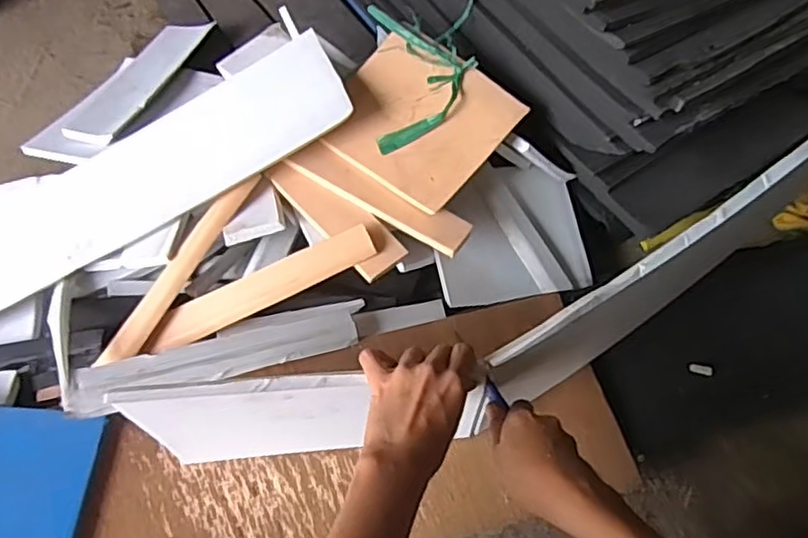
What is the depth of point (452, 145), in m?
0.723
